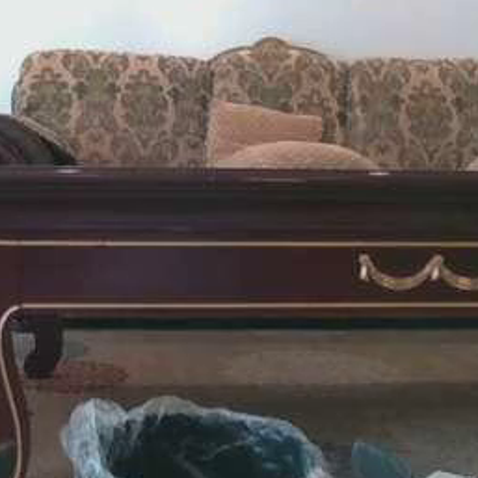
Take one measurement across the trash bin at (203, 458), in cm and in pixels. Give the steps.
Real span ≈ 22.5 cm
Edges: (72, 462), (323, 456)
Apparent span = √((323 - 72)² + (462 - 456)²) = 251 px
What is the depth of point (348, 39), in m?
3.11
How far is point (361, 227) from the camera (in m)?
1.07
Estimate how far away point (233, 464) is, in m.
0.76
